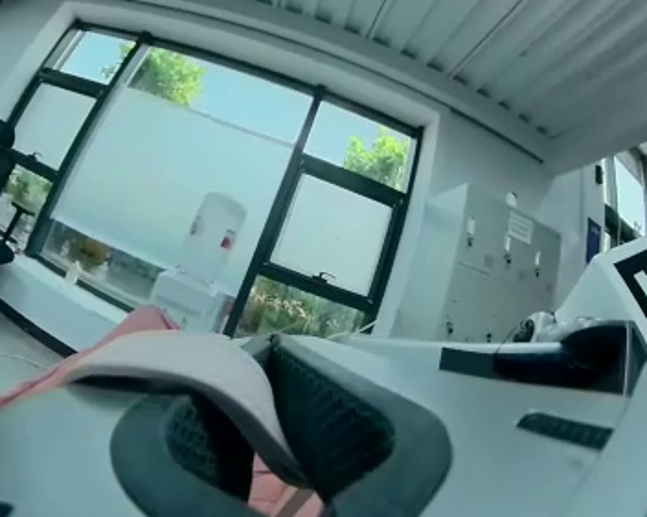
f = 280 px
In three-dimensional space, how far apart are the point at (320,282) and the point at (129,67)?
~246cm
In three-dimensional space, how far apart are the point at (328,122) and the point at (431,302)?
~157cm
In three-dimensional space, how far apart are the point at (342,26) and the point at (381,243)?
~174cm
